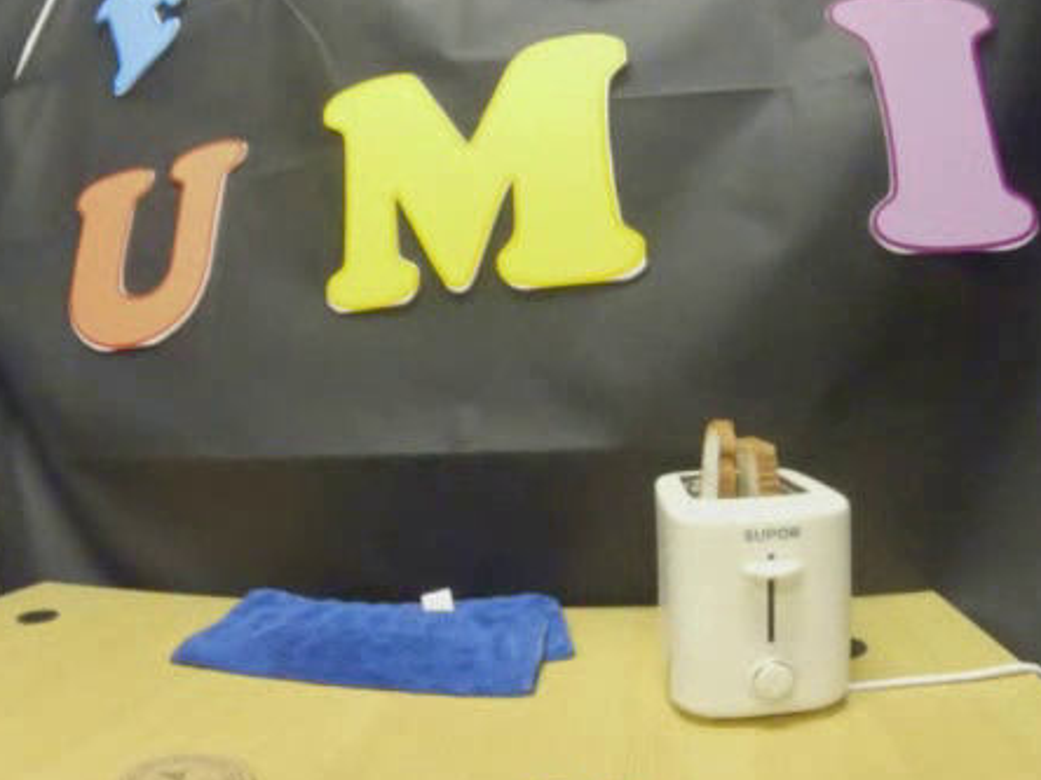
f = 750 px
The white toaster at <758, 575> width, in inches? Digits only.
4.8
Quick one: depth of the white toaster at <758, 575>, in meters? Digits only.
0.442
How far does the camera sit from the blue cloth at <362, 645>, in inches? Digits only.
23.9
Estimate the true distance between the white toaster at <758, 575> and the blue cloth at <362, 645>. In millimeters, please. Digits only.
354
